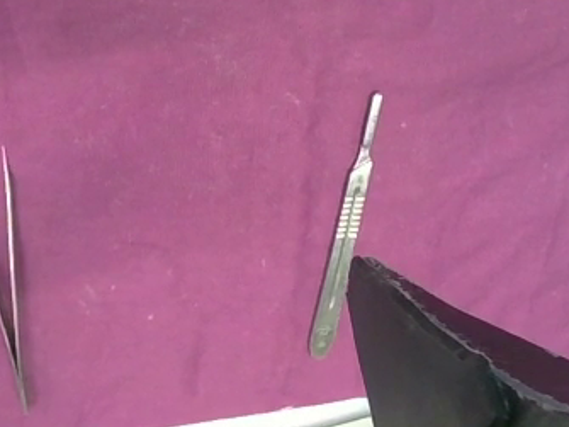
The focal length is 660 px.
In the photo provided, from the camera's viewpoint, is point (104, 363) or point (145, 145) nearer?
point (145, 145)

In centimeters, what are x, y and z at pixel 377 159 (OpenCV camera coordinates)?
(3.7, -2.2, 27.3)

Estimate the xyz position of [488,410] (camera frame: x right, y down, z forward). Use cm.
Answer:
(2.4, 2.4, 8.6)

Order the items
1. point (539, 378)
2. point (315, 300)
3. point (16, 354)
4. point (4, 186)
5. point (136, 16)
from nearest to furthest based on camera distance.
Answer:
point (539, 378) → point (136, 16) → point (4, 186) → point (16, 354) → point (315, 300)

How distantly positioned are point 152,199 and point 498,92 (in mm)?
144

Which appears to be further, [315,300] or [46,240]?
[315,300]

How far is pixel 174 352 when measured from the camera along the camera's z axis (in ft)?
0.986

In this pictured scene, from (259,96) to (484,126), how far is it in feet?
0.321

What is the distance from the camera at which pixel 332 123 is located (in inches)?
10.15

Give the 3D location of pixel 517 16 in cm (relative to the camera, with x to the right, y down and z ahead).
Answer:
(8.7, -7.4, 25.5)

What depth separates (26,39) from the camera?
0.207 meters

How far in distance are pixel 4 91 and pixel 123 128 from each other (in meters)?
0.043

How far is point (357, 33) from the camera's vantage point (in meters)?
0.240

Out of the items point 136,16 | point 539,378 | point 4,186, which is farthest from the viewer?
point 4,186

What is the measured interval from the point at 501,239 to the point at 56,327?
20.2cm

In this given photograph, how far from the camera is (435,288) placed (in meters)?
0.323

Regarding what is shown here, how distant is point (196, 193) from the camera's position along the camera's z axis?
25.8 centimetres

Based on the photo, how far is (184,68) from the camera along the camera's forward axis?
22.8cm

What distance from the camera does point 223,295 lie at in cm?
29.0

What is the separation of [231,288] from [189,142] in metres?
0.075

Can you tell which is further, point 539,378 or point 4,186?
point 4,186

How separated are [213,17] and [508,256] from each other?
0.185 metres

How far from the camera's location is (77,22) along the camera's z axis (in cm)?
20.9
